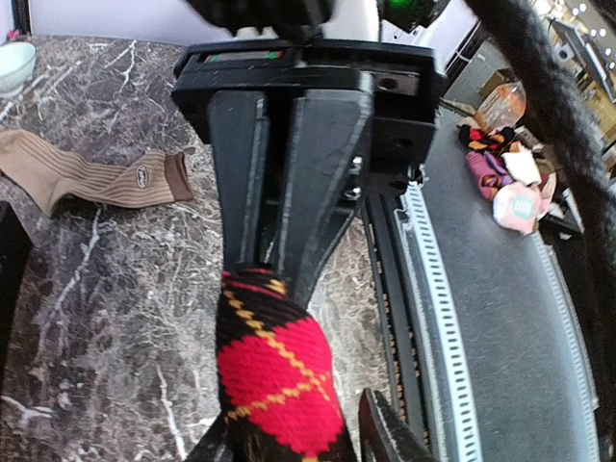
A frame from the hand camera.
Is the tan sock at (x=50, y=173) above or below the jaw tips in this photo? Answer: Above
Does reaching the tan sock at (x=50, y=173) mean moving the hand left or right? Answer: Left
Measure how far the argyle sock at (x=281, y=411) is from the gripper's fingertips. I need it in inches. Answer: Approx. 1.0 in
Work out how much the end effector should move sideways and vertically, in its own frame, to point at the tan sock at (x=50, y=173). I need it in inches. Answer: 11.9 in to the left; 0.9 in up
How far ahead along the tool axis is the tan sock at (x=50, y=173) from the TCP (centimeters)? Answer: Approx. 25.1 cm
